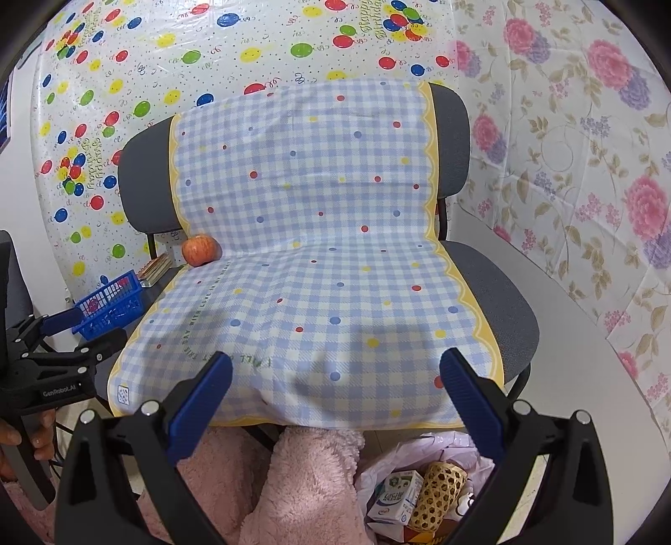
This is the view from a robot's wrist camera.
the pale plastic trash bag seen at (x=419, y=449) depth: 36 centimeters
depth of the blue checked cloth seen at (x=318, y=268): 45 centimeters
the milk carton seen at (x=396, y=496) camera distance: 32 centimeters
the spot at pixel (x=164, y=240) behind the woven yellow cup seen at (x=438, y=494) (depth): 30 centimeters
closest between the grey chair seen at (x=503, y=293) and the red apple seen at (x=201, y=250): the grey chair
the spot at pixel (x=283, y=481) to the red apple seen at (x=201, y=250) dist: 46 centimeters
camera range to the spot at pixel (x=336, y=290): 40 centimeters
